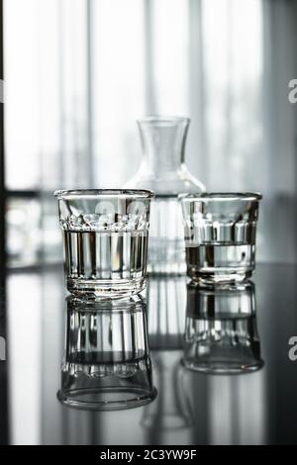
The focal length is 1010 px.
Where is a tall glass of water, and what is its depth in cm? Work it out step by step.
Position in the image: (105, 240)
Opposite edges: (102, 189), (108, 297)
Apparent size = sqrt((108 - 102)^2 + (297 - 189)^2) = 108 px
True size: about 9.3 cm
Depth = focal length * true size / apparent size = 1010 * 9.3 / 108 = 87.0 cm
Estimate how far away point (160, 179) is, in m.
1.16
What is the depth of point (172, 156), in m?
1.16
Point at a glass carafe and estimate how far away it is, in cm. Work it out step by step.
Position in the image: (166, 189)
Opposite edges: (162, 118), (168, 272)
Apparent size = sqrt((168 - 162)^2 + (272 - 118)^2) = 154 px
True size: about 17.7 cm
Depth = focal length * true size / apparent size = 1010 * 17.7 / 154 = 116.1 cm
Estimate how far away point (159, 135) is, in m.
1.15
